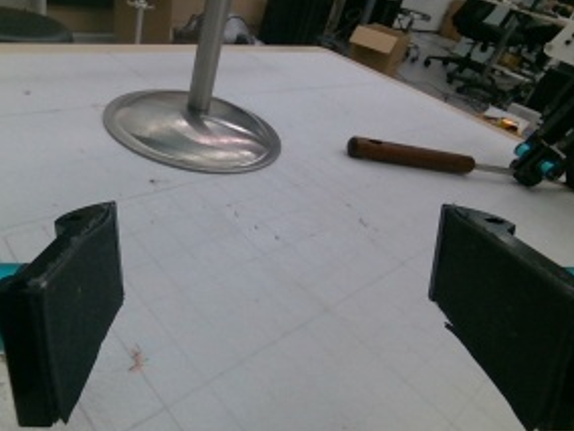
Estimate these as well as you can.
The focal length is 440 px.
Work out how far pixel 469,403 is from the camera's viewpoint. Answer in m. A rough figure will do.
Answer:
0.21 m
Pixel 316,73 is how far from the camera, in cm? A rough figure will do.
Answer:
61 cm
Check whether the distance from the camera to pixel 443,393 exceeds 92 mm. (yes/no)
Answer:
Yes
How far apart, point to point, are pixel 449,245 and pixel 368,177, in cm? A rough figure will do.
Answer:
28 cm
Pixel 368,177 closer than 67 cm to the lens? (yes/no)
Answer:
Yes
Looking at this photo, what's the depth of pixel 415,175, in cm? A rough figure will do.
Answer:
41 cm
